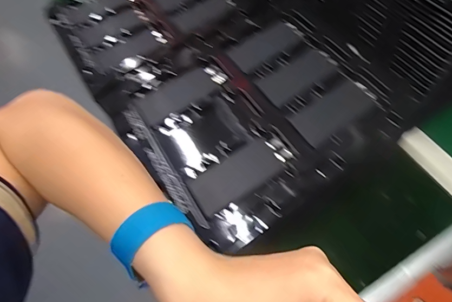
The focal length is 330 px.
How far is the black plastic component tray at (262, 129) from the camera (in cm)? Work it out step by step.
Endpoints: (183, 211), (374, 73)
Real span ≈ 25.6 cm
Span in pixels = √((374 - 183)² + (211 - 73)²) = 236 px
Distance = focal length × real span / span in pixels = 330 × 25.6 / 236 = 35.8 cm
